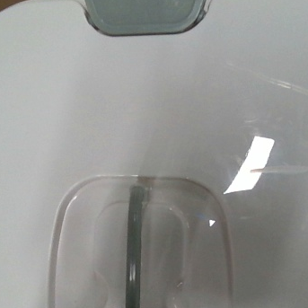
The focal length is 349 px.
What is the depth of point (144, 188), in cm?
18.3
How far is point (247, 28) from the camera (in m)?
0.177
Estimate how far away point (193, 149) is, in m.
0.182
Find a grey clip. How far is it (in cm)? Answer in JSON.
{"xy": [144, 2], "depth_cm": 17.6}
